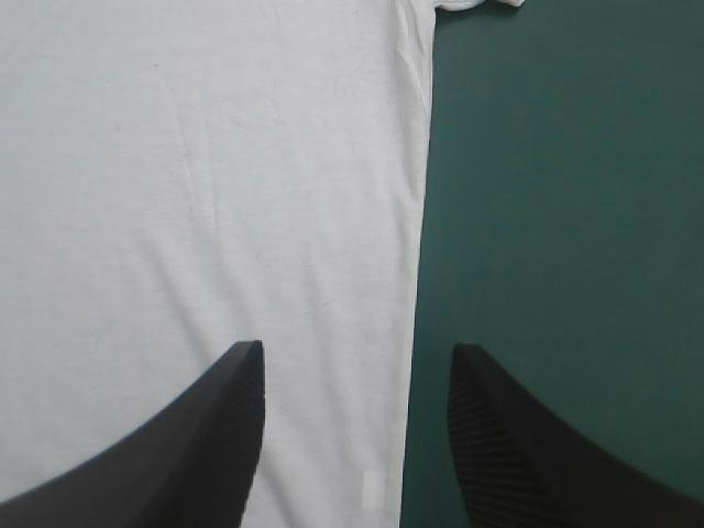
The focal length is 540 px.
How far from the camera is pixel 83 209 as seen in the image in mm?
368

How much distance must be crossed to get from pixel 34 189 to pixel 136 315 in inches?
4.54

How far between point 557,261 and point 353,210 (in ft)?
0.430

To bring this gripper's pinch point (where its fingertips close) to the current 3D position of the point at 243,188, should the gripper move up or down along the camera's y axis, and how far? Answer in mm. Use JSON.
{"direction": "up", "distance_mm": 66}

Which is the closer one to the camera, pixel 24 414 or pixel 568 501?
pixel 568 501

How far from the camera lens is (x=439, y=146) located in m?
0.358

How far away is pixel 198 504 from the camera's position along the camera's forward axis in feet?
0.249

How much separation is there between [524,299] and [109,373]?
0.264 metres

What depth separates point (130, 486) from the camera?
0.219ft

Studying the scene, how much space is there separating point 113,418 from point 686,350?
34.8 centimetres

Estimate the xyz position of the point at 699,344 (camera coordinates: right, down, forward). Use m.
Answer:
(0.204, 0.062, 0.322)

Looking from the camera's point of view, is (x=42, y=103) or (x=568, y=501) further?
(x=42, y=103)

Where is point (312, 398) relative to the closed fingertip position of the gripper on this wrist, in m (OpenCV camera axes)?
(-0.025, 0.066, 0.212)

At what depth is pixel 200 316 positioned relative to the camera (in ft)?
1.140

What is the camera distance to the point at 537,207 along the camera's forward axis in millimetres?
345

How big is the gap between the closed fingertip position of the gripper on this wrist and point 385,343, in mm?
220

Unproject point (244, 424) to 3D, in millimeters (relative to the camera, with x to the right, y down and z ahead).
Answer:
(-20, 35, 103)

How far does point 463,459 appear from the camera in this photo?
4.28 inches

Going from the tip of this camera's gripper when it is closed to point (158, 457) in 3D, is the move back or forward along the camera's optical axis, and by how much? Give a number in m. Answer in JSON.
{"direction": "back", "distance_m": 0.048}

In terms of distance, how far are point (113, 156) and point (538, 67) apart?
0.292 m

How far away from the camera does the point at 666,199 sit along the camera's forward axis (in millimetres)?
338

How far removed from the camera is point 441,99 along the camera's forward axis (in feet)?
1.194

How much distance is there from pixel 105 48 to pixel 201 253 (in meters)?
0.168

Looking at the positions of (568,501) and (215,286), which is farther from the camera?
(215,286)

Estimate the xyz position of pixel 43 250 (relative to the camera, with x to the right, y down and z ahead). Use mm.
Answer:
(-204, 8, 364)
